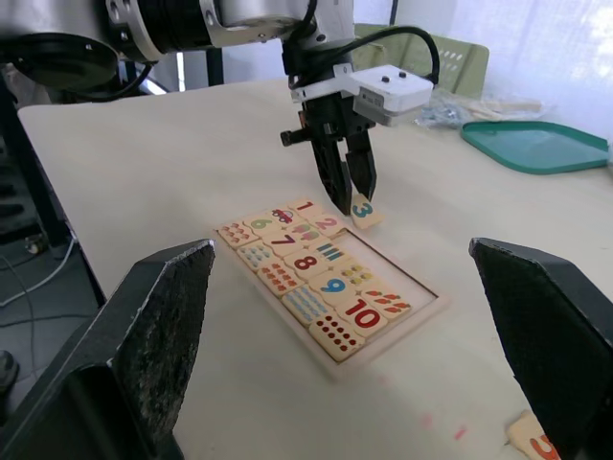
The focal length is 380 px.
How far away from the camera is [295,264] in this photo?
12.97 inches

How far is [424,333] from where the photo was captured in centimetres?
27.8

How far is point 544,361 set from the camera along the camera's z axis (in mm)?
72

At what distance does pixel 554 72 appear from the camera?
28.60 inches

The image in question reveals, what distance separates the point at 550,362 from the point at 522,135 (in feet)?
2.27

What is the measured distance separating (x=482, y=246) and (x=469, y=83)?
79.9cm

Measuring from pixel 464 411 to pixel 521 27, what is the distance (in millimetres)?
818

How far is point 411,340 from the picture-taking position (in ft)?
0.89

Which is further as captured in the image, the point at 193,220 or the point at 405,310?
the point at 193,220

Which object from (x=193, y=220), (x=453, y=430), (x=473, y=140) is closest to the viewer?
(x=453, y=430)

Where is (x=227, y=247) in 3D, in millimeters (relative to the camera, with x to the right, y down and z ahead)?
(-73, 19, 349)

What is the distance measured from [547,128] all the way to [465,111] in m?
0.16

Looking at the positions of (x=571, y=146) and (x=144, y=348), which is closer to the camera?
(x=144, y=348)

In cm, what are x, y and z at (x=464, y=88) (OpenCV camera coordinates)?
(33.8, -29.3, 77.9)

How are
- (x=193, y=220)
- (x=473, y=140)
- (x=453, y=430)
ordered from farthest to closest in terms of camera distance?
(x=473, y=140)
(x=193, y=220)
(x=453, y=430)

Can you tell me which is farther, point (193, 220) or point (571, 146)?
point (571, 146)

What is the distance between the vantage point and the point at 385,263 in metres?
0.34

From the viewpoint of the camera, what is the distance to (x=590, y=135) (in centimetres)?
62.6

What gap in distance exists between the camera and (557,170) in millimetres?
527

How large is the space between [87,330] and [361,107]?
0.24 metres

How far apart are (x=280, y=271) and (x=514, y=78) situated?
2.466 feet

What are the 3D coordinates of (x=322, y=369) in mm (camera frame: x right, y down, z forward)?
(12, 96, 249)

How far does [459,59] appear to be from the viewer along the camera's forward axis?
78.3 centimetres
